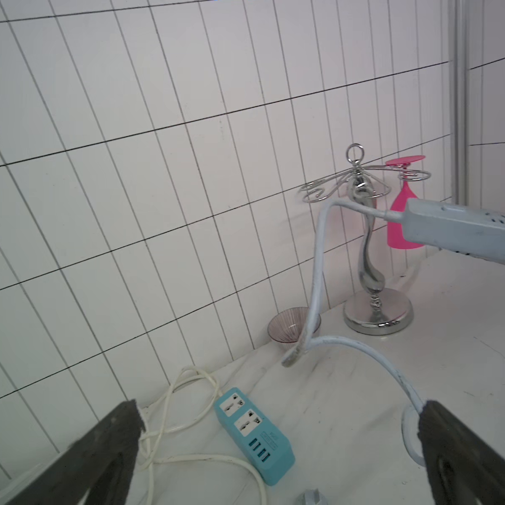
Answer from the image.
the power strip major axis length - 5.9 inches
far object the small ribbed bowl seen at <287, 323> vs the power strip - the small ribbed bowl
